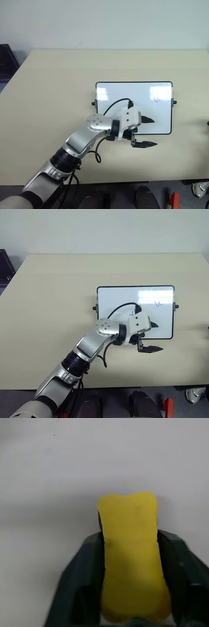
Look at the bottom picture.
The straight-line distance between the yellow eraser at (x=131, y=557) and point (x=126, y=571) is 0.7 centimetres.
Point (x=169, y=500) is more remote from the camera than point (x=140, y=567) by 3.8 centimetres.
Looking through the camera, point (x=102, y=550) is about 8.6 centimetres away.
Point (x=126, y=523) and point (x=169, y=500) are 4.5 centimetres apart.
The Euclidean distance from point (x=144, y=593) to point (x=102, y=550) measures 2.8 centimetres.
